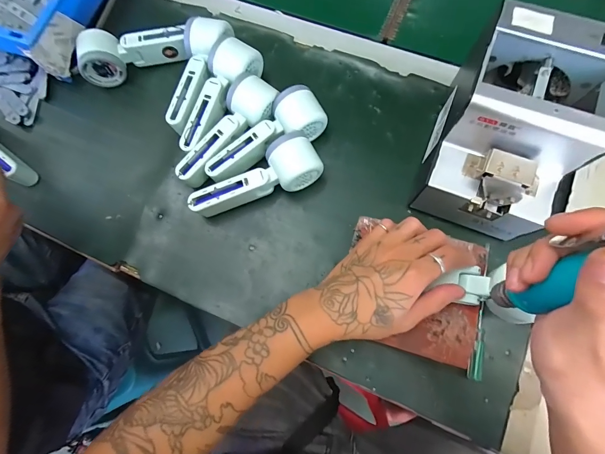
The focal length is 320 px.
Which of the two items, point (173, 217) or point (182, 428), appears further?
point (173, 217)

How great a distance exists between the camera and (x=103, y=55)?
1.491ft

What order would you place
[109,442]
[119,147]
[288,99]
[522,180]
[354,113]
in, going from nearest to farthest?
[109,442]
[522,180]
[288,99]
[354,113]
[119,147]

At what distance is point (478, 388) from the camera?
14.10 inches

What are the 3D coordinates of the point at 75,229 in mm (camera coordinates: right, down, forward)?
(-322, 3, 461)

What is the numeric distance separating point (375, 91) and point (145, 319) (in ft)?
1.951

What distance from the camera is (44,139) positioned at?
0.496 metres

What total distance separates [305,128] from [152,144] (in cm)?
26.8

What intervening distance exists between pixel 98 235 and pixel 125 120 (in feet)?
0.602

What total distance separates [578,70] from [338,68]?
0.913 feet

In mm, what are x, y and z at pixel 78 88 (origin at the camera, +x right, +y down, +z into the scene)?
(-347, -213, 501)

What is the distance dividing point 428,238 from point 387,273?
0.059m

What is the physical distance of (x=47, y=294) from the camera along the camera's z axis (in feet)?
2.011

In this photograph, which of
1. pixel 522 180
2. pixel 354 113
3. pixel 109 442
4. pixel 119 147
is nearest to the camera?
pixel 109 442

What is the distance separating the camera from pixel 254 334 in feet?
1.009

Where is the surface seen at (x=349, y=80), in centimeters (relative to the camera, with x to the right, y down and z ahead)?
(6.7, -21.2, 46.8)

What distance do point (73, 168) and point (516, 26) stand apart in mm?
584

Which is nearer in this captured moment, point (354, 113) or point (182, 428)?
point (182, 428)

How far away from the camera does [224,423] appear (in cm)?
29.5

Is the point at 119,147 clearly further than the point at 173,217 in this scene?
Yes

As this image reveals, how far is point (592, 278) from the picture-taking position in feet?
0.534

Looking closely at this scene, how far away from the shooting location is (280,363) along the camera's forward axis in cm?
29.5

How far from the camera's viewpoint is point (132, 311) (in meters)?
0.610
